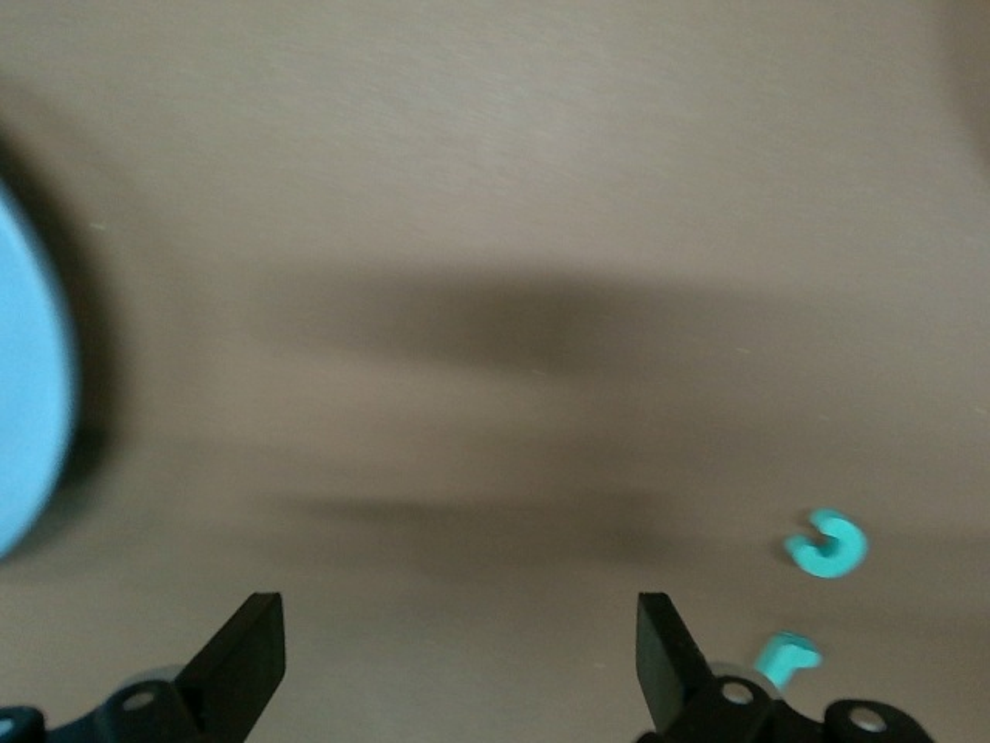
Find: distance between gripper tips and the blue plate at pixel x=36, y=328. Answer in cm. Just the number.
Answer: 16.8
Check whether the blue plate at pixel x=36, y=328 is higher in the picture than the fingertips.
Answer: yes
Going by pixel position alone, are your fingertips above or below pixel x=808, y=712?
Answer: above
